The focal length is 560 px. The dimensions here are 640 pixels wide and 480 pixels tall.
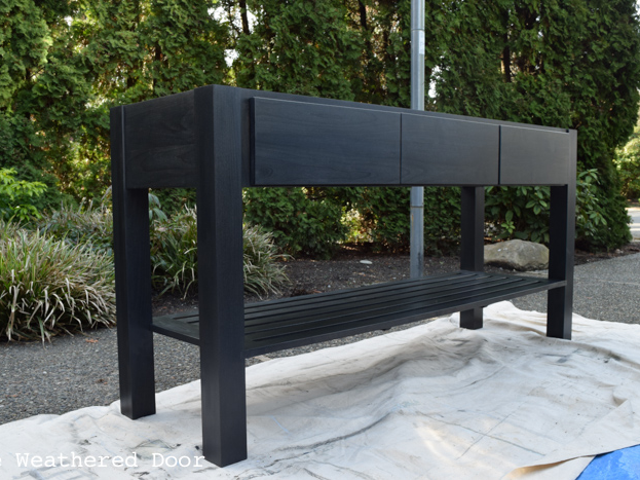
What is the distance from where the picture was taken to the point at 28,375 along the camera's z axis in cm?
255

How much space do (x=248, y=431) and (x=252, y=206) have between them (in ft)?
12.3

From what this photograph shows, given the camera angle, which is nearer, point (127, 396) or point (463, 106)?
point (127, 396)

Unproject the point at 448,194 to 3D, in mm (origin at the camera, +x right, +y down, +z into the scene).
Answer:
(1446, -509, 6360)

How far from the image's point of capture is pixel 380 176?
2.03 m

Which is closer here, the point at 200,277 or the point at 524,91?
the point at 200,277

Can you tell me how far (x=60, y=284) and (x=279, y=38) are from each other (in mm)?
3452

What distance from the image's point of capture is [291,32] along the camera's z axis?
5817 millimetres

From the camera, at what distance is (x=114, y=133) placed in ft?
6.64

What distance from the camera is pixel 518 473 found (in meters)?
1.61

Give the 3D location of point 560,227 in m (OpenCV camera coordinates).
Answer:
(1.32, -0.07, 3.10)

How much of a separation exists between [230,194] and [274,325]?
60 cm

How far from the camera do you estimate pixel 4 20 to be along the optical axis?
178 inches

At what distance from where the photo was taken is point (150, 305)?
2091 millimetres

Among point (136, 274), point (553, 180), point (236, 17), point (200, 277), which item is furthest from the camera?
point (236, 17)

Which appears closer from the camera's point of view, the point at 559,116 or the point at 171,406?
the point at 171,406

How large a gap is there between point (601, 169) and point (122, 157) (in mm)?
6347

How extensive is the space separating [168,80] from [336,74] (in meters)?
1.72

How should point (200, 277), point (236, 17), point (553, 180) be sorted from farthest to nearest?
point (236, 17) → point (553, 180) → point (200, 277)

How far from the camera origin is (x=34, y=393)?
2.34m

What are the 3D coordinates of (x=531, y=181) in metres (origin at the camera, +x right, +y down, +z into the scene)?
(1.06, -0.29, 2.83)

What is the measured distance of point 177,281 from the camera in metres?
4.03

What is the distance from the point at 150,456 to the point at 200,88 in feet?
3.71
